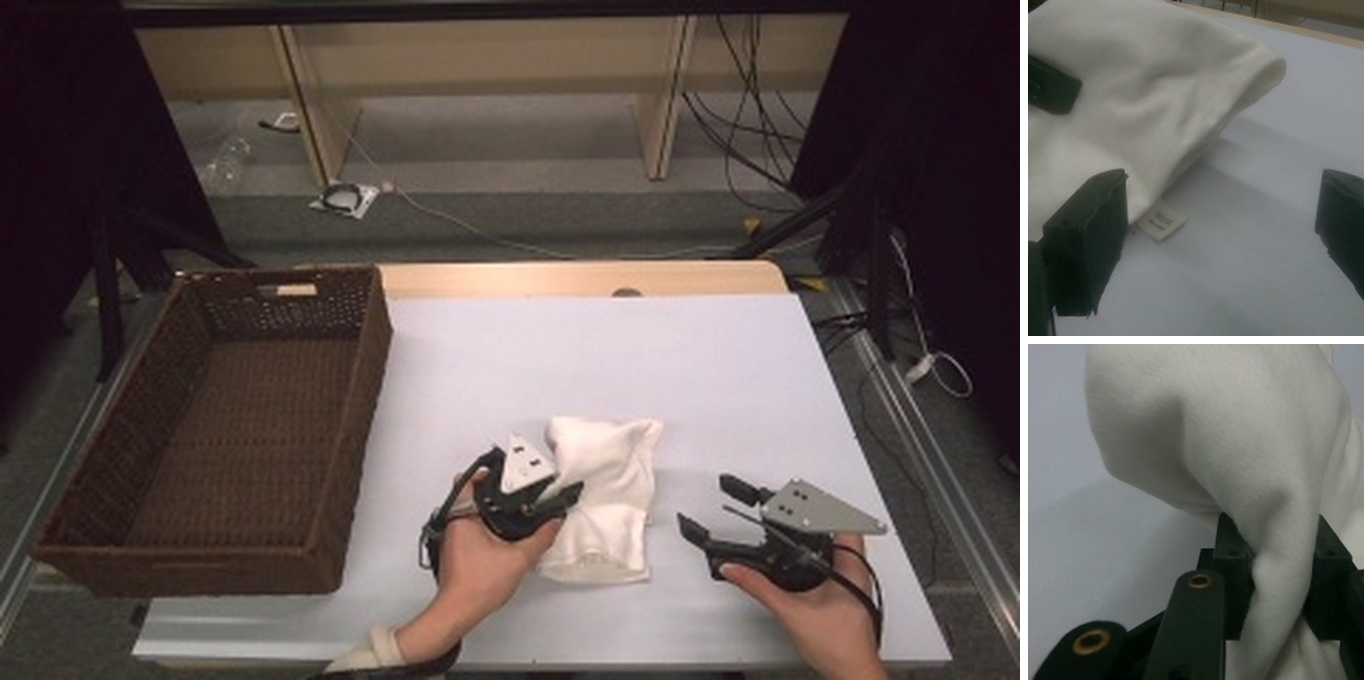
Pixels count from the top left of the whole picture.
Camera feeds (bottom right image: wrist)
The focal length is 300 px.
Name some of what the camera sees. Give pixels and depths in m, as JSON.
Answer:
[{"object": "fabric", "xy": [1283, 519], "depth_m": 0.072}]

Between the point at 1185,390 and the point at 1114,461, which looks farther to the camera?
the point at 1114,461

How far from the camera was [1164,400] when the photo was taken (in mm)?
72

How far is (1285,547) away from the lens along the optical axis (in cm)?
7.3

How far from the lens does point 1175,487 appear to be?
0.309 feet

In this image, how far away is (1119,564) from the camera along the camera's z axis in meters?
0.163

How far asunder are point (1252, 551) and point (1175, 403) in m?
0.043

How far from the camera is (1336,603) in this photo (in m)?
0.075

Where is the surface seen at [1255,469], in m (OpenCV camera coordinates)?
(0.014, -0.010, 0.070)

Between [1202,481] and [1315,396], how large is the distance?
4.0 centimetres

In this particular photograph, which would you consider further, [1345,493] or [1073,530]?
[1073,530]

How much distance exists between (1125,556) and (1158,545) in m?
0.018

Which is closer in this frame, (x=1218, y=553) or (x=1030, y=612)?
(x=1218, y=553)

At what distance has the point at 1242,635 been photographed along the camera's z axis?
80 mm

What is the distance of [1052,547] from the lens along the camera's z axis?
6.76 inches

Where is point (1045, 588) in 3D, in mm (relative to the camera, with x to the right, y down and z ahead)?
(-71, 37, 157)

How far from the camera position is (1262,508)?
0.074 meters

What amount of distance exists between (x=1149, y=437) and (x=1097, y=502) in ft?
0.395
